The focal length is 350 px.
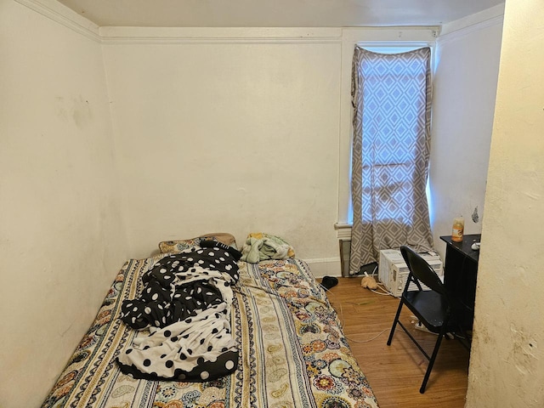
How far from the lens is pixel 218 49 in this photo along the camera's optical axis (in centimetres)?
284

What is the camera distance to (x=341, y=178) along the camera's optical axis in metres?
3.20

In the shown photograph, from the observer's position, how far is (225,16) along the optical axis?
248 cm

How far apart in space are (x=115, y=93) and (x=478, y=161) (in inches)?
114

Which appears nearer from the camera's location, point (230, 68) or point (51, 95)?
point (51, 95)

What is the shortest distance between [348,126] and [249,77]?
96 centimetres

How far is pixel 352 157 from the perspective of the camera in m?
3.14

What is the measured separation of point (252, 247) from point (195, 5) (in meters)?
1.85

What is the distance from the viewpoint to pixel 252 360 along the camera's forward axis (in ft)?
5.78

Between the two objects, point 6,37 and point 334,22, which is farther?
point 334,22

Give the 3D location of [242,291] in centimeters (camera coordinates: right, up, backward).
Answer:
(-20, -61, -242)

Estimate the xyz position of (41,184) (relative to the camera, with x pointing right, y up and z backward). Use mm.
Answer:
(-1135, 94, -1707)

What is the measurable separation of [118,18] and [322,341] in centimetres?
256

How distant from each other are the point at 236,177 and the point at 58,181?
4.93 feet

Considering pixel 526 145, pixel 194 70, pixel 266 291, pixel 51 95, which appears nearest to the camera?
pixel 526 145

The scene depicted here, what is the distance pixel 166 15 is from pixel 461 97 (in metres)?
2.30

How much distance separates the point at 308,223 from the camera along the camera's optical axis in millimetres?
3281

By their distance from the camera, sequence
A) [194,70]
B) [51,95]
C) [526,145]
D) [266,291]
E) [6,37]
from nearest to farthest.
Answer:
[526,145] < [6,37] < [51,95] < [266,291] < [194,70]

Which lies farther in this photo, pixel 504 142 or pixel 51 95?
pixel 51 95

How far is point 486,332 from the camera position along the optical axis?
4.40 feet

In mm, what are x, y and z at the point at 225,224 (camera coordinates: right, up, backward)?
(-427, -192, -3201)

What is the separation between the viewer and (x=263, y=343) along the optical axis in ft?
6.21

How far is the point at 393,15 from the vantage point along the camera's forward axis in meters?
2.57
